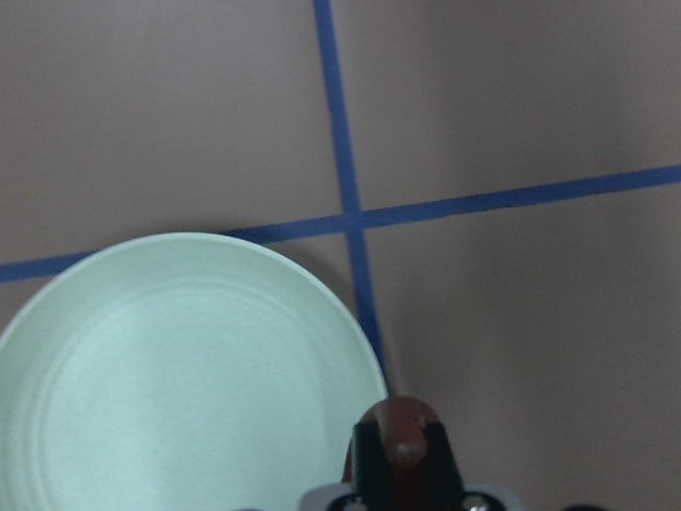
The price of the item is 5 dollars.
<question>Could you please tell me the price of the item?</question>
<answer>5 dollars</answer>
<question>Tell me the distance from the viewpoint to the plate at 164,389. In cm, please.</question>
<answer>30.3 cm</answer>
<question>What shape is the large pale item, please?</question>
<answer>Round</answer>
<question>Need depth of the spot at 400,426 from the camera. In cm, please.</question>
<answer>14.9 cm</answer>
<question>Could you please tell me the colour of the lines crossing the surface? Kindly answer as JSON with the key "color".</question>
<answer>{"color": "blue"}</answer>
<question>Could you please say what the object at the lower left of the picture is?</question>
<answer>A plate</answer>
